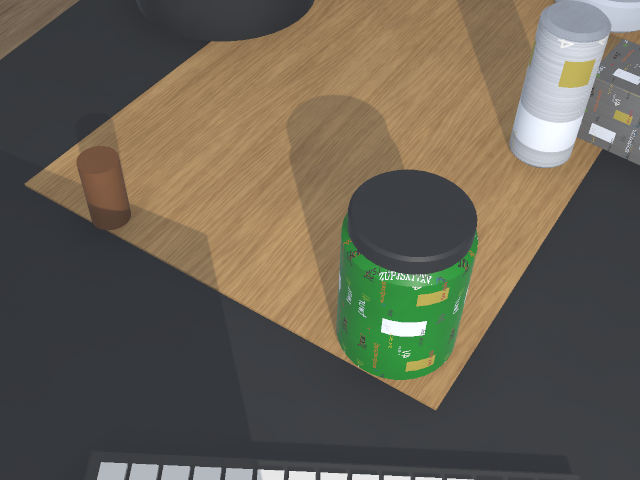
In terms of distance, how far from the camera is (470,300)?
60.6cm

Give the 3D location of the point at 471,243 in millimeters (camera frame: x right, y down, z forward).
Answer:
(90, 2, 487)

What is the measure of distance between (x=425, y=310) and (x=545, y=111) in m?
0.247

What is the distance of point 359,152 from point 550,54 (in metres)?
0.179

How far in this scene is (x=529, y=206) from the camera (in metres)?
0.674

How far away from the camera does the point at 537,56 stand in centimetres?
63.8

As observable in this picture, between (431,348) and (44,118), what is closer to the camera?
(431,348)

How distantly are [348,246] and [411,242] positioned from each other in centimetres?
4.2

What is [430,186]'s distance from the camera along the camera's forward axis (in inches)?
19.98

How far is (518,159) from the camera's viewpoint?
0.712 m

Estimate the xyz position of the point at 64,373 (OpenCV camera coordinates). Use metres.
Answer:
(-0.174, 0.091, 0.560)

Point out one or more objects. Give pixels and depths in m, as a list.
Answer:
- cylinder (104, 187): 0.614 m
- jar (404, 272): 0.476 m

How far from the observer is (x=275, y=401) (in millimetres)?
548

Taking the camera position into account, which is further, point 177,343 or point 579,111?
point 579,111

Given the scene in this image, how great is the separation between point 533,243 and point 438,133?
0.477 feet

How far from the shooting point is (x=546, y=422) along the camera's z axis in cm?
54.1

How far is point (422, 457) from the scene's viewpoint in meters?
0.522

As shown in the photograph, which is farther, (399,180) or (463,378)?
(463,378)
